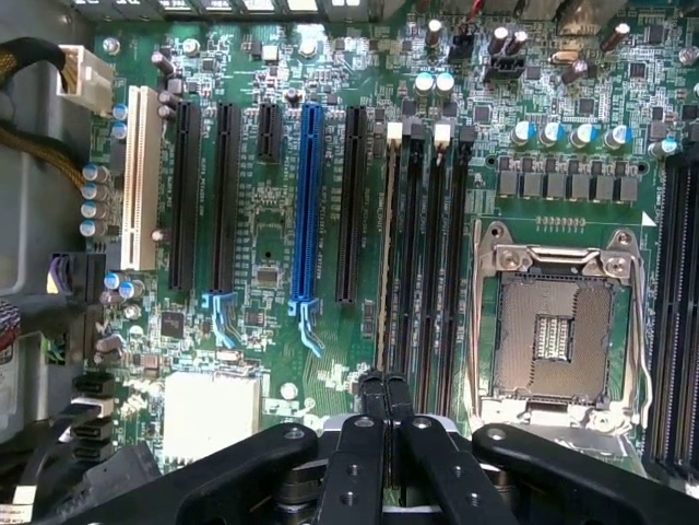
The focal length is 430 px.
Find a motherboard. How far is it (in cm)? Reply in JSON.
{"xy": [421, 194], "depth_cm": 19.8}
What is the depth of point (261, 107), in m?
0.20
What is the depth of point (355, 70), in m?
0.20
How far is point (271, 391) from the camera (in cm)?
21.1
